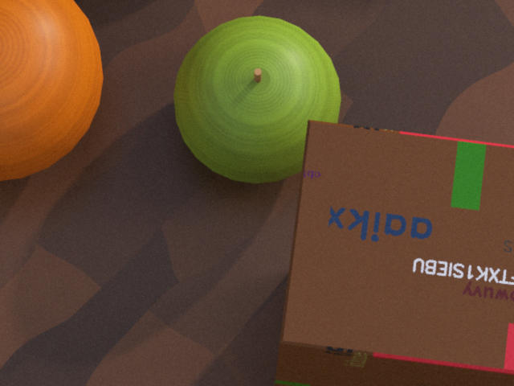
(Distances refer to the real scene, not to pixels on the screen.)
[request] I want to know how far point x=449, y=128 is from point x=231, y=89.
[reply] Roughly 99 millimetres.
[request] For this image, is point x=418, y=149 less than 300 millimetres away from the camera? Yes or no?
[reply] No.
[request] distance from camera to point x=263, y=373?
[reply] Roughly 812 millimetres.
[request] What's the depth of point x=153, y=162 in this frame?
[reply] Roughly 829 millimetres.
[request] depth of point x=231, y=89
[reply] Roughly 778 millimetres.
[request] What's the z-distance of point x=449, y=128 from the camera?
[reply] Roughly 832 millimetres.
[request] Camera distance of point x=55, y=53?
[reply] Roughly 770 millimetres.
